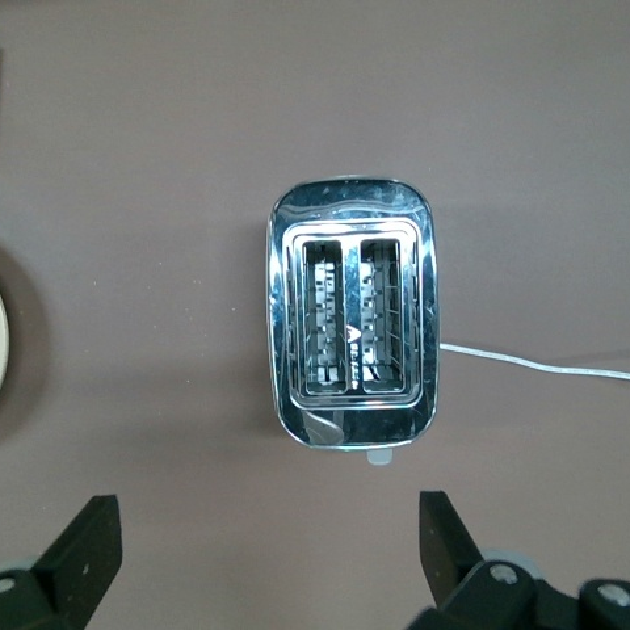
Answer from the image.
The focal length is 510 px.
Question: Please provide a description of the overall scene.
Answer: A shiny metallic two-slot toaster is seen from above on a plain greyish-brown surface, with a pale cord running off to the right. Two dark gripper fingers extend into the lower corners of the view. The edge of a pale, curved object is partly visible at the left side.

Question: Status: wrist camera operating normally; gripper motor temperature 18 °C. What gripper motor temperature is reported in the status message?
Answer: The reported gripper motor temperature is 18 °C.

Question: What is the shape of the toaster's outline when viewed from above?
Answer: The outline is a rectangle with rounded corners.

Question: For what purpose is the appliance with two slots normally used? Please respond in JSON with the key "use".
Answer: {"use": "toasting slices of bread"}

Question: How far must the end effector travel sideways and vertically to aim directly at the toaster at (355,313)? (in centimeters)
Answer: right: 6.0 centimeters / up: 2.8 centimeters

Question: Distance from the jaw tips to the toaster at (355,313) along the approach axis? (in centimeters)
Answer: 30.4 centimeters

